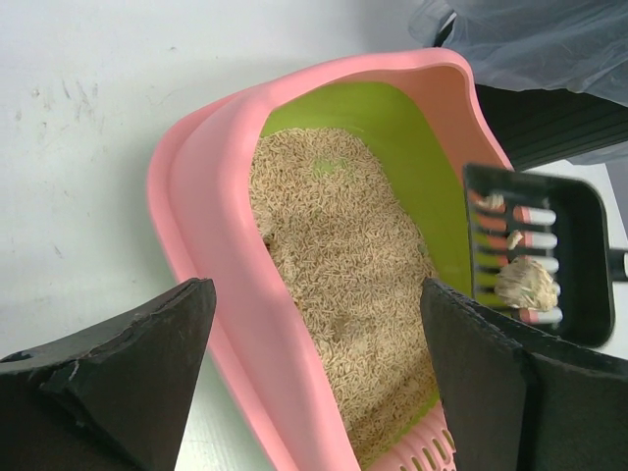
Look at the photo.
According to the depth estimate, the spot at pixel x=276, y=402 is 0.223 meters from the camera.
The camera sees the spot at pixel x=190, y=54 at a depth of 0.352 meters.
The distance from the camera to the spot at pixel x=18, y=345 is 0.252 meters.
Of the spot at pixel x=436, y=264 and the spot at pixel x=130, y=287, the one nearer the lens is the spot at pixel x=130, y=287.
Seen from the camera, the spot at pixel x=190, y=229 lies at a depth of 0.223 meters.
